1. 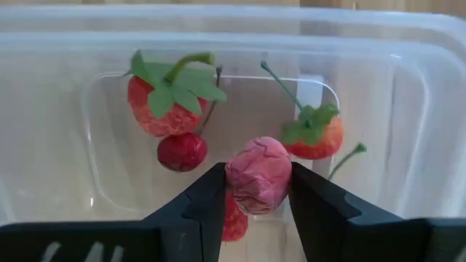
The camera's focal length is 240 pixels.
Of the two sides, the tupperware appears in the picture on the right.
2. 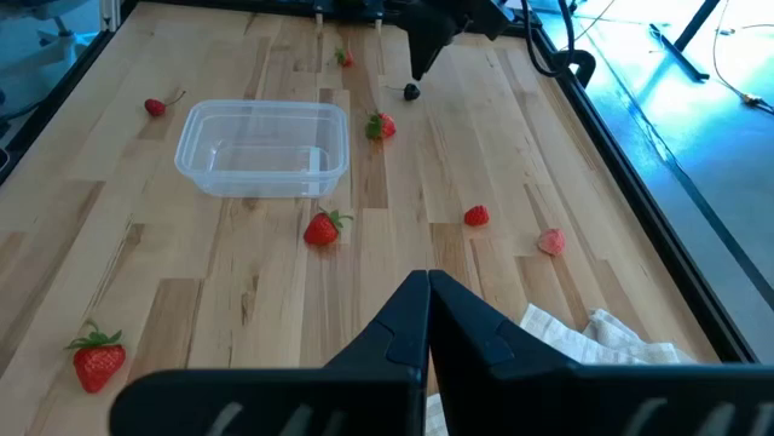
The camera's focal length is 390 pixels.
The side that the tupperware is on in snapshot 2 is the left.
